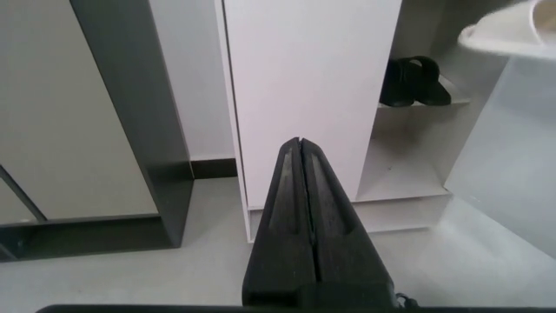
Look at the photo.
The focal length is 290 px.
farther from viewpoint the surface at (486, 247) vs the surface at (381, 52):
the surface at (486, 247)
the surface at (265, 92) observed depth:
46cm
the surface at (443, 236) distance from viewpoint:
74cm
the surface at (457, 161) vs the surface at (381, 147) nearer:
the surface at (457, 161)
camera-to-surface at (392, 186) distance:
68cm
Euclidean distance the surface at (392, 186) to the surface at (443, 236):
22cm
